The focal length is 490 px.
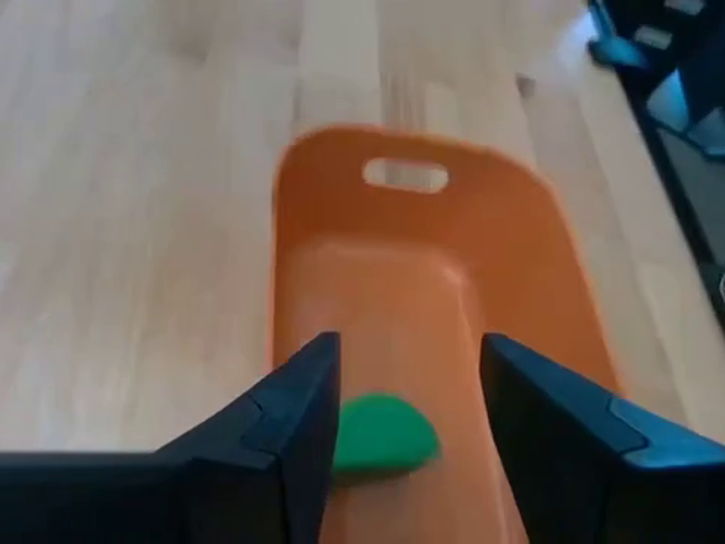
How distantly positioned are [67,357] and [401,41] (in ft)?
0.859

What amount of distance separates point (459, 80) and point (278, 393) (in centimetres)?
28.3

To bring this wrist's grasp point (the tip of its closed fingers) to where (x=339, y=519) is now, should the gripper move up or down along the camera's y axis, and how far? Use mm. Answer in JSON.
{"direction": "down", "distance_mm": 60}

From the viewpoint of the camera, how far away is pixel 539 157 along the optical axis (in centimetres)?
29.2

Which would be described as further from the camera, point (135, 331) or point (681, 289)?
point (681, 289)

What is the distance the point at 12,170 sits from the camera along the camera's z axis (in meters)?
0.191

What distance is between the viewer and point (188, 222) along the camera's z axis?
0.201 meters

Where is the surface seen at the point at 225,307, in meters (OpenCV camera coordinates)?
(-0.052, 0.014, 0.187)

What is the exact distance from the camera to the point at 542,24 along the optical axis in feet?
1.247

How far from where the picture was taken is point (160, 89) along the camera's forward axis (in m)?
0.234

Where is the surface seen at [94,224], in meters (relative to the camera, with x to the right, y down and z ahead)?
(-0.104, -0.018, 0.189)

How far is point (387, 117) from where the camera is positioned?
0.888ft

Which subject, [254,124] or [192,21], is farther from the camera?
[192,21]

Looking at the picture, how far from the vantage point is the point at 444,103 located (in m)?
0.292

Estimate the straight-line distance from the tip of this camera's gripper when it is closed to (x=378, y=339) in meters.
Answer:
0.088

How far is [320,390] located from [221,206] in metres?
0.147

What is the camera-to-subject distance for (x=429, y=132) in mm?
275

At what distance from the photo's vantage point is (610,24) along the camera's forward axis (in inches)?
16.11

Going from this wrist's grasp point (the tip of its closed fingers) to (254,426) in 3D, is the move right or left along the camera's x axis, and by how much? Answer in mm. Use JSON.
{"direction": "left", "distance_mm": 25}

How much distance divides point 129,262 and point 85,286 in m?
0.017

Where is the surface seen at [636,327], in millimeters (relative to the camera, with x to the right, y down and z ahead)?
(137, 28, 242)

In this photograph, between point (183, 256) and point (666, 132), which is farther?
point (666, 132)

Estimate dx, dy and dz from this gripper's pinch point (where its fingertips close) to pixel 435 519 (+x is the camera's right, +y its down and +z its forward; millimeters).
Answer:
(15, 65, 57)

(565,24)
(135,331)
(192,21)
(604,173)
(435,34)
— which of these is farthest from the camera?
(565,24)

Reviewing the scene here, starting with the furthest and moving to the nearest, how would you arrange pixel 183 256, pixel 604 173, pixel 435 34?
1. pixel 435 34
2. pixel 604 173
3. pixel 183 256

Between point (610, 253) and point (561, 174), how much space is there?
0.056 metres

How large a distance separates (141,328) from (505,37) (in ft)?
1.047
